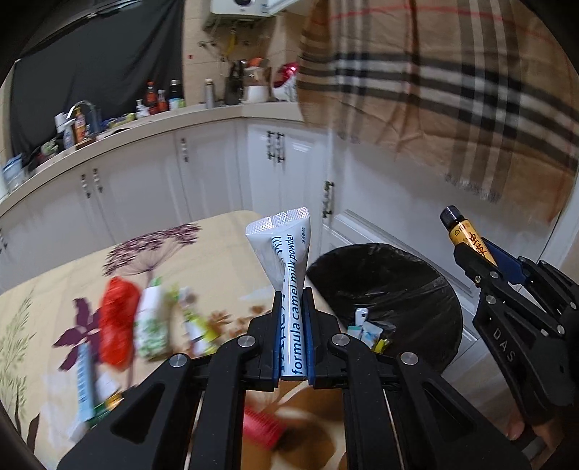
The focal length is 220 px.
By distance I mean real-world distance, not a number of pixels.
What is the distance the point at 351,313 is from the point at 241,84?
1341 mm

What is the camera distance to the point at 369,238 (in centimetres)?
57.1

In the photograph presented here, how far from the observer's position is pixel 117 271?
240 millimetres

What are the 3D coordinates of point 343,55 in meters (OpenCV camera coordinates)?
(0.110, -0.406, 0.345)

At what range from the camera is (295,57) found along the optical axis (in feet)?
3.307

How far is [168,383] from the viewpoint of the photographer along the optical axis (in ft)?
0.172

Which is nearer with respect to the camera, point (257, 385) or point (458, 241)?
point (257, 385)

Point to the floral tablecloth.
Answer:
[217, 246]

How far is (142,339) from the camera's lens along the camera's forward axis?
0.144 metres

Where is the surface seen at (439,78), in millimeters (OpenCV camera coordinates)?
(231, -259, 218)

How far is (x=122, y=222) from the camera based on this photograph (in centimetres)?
83.7

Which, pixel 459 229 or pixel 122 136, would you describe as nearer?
pixel 459 229

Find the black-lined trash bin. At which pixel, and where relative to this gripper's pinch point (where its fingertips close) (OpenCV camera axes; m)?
(398, 282), offset (0.211, 0.045, 0.271)

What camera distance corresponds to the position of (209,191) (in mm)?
1048

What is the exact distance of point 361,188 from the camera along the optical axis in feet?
1.759

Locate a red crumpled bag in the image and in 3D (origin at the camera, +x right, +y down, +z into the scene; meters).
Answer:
(118, 322), at (-0.165, 0.075, 0.152)

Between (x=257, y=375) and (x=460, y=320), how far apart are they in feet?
1.084

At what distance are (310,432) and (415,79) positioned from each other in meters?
0.473

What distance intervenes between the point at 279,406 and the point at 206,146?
3.428ft

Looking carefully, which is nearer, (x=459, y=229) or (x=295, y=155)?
(x=459, y=229)

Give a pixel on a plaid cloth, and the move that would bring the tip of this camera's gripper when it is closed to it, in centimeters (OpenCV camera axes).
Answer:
(452, 90), offset (24.6, -26.8, 8.1)
